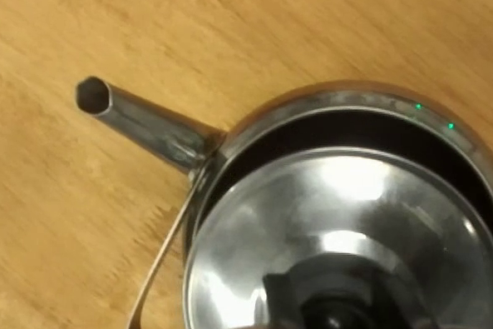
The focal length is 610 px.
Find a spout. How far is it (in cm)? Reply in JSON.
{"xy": [173, 137], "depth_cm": 20.7}
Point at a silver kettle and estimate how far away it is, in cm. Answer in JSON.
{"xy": [347, 222], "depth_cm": 17.6}
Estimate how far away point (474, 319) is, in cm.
18.0
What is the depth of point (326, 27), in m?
0.25
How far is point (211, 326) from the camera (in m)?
0.19
